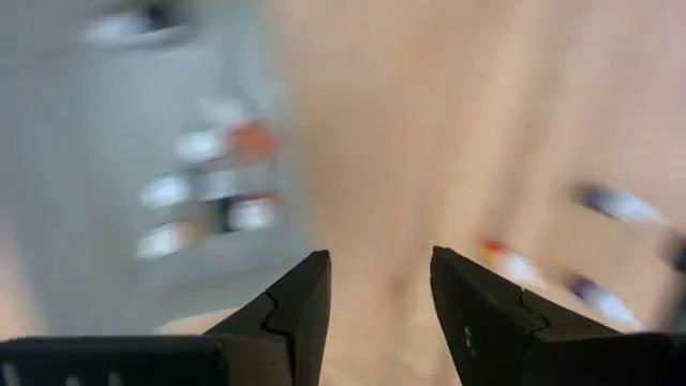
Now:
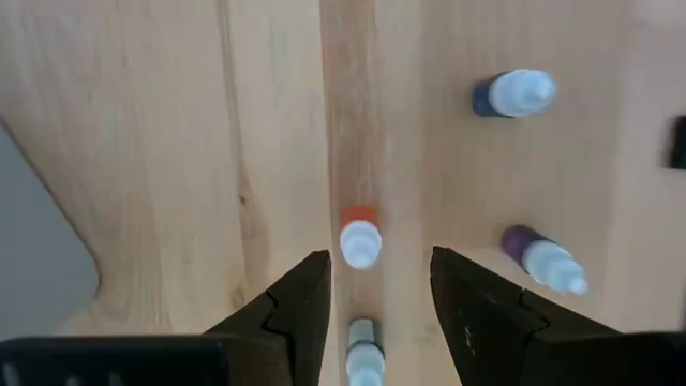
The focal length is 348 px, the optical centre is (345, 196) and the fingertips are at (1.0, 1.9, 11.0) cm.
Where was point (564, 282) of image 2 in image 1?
[610, 311]
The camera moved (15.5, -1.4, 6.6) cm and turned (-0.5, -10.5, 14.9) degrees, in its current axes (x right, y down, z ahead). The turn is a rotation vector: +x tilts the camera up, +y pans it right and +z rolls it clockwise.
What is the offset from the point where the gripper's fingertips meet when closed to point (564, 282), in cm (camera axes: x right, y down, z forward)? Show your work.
Same point in image 1: (610, 311)
Lens distortion: small
Without the rotation = (610, 311) rotated by (0.5, 10.5, -14.9) degrees = (754, 235)
Parallax in x = 754 − 564 = 190 px
Pixels from centre = 754 − 345 = 409 px
Depth = (focal length × move right − pixels from centre × move ahead) / parallax = (348 × 15.5 − 409 × 6.6) / 190 = (5394 − 2699.4) / 190 = 2694.6 / 190 = 14.2 cm
Right of the camera = (x − centre x) × depth / focal length = (564 − 345) × 14.2 / 348 = 8.9 cm
Down from the camera = (y − centre y) × depth / focal length = (282 − 196) × 14.2 / 348 = 3.5 cm
From the fingertips = (right, down, depth) − fingertips = (8.9, 3.5, 14.2) − (1.0, 1.9, 11.0) = (7.9, 1.6, 3.2) cm
Is that point where the fingertips would close? no
